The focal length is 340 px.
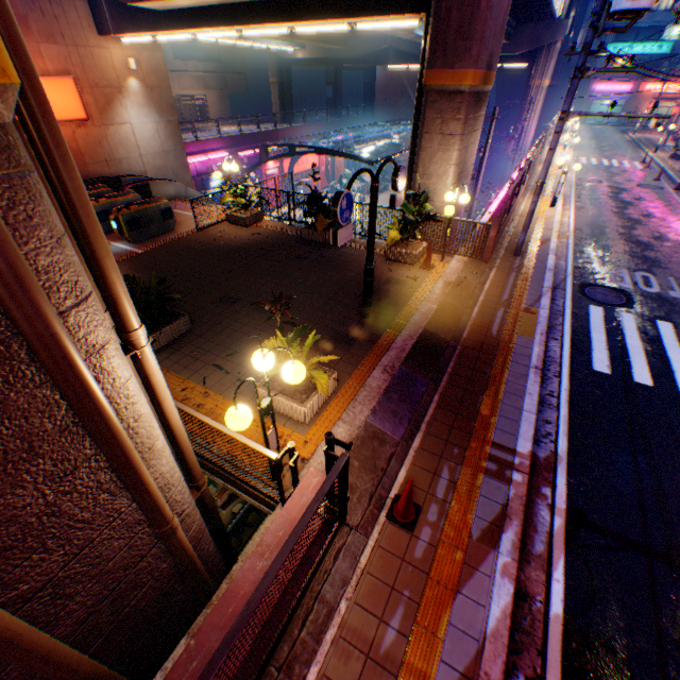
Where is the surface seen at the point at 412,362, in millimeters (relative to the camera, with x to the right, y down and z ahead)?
(1511, 474, 7059)

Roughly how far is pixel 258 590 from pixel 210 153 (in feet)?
103

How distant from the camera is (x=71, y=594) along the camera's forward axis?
291 centimetres

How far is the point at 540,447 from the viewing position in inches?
231

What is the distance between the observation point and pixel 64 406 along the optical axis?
239 centimetres

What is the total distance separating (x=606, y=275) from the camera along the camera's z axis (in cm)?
1127

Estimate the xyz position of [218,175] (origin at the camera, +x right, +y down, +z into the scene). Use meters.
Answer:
(-4.68, -6.31, 13.07)

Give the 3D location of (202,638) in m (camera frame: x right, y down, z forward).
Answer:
(-1.17, 2.54, 2.90)

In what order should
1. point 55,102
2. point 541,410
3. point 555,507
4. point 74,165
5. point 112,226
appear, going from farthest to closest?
point 55,102, point 112,226, point 541,410, point 555,507, point 74,165

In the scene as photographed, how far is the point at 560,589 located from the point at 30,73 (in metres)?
6.96

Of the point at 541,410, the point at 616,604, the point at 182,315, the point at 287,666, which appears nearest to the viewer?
the point at 287,666

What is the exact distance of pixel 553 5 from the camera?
24.4 metres

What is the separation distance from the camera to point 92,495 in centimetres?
280

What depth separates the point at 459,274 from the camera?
10.3m

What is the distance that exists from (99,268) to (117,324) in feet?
1.83

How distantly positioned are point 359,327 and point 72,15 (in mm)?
19188

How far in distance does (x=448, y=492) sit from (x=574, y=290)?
8.64 m

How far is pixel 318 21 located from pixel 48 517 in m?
14.5

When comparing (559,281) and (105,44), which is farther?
(105,44)

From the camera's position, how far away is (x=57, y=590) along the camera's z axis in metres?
2.78

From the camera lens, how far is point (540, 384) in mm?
7121

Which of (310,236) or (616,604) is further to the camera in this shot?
(310,236)
